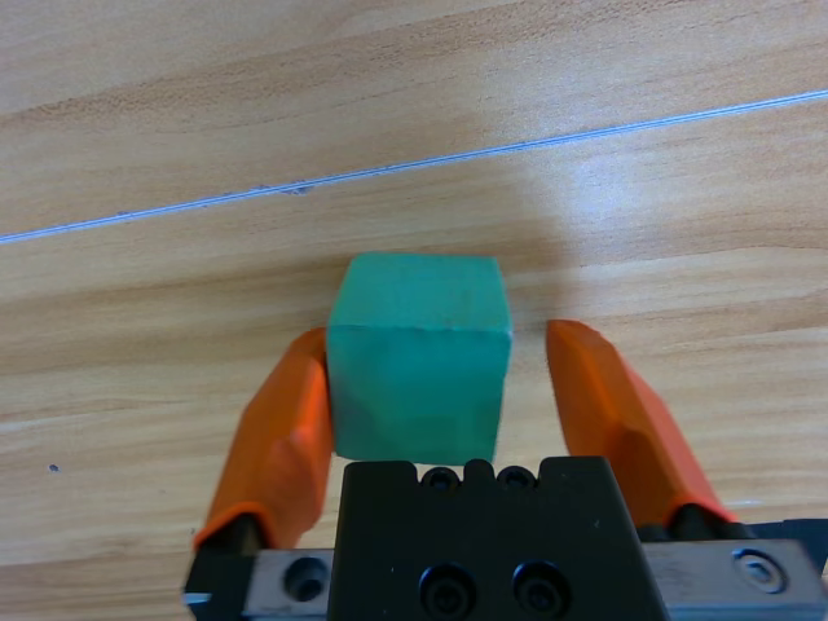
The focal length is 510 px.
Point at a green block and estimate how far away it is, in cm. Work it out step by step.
Location: (421, 324)
Edge pixels: (327, 355), (507, 361)
Apparent size = sqrt((507 - 327)**2 + (361 - 355)**2) = 180 px
True size ~ 3.9 cm
Distance from the camera = focal length * true size / apparent size = 510 * 3.9 / 180 = 11.1 cm
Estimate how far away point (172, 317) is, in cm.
15.8
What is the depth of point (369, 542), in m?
0.07
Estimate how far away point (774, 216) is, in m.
0.13
